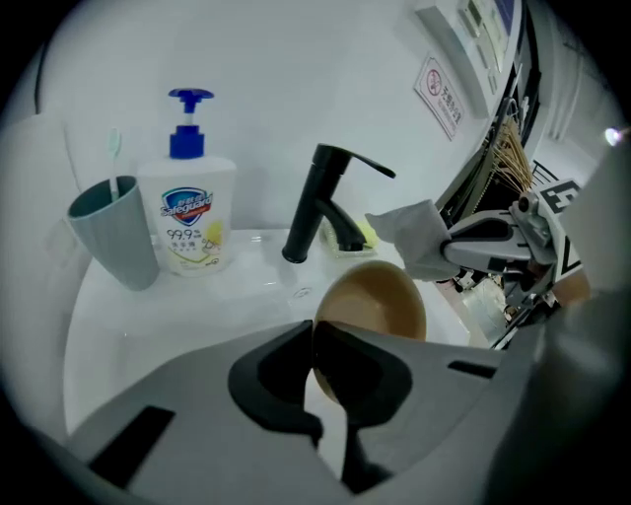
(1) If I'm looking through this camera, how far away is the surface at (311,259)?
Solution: Around 0.265 metres.
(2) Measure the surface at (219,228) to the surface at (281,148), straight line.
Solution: Around 0.159 metres.
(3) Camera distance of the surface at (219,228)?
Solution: Around 0.145 metres.
